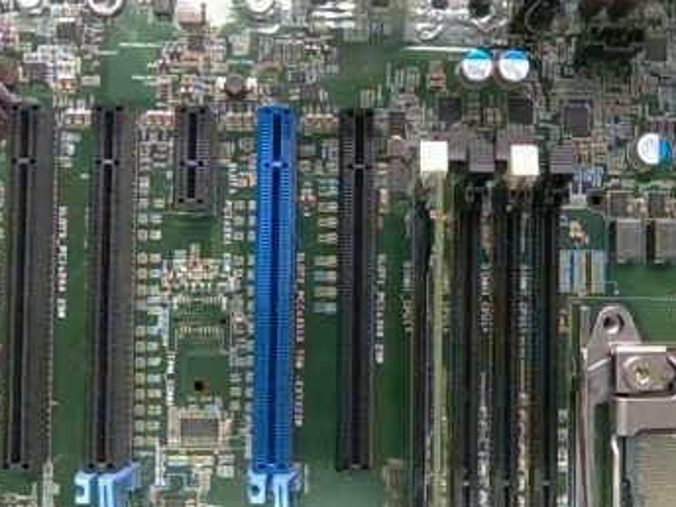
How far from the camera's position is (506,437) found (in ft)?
0.649

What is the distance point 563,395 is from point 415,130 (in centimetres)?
8.0

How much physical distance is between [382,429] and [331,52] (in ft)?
0.329

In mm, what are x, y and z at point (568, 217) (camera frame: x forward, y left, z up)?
(203, -62, 10)

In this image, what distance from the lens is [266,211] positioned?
197 mm

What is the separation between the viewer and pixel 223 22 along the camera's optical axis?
208 mm

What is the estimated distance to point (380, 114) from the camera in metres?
0.206

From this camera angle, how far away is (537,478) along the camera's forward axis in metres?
0.197

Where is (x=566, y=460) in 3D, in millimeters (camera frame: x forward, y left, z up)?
(197, -60, -54)

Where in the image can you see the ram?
[439, 364]

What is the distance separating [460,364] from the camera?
19.9cm

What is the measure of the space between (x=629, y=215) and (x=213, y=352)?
11.6cm

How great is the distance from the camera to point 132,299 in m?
0.204

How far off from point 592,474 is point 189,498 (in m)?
0.105

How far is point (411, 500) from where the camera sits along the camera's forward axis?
199 mm
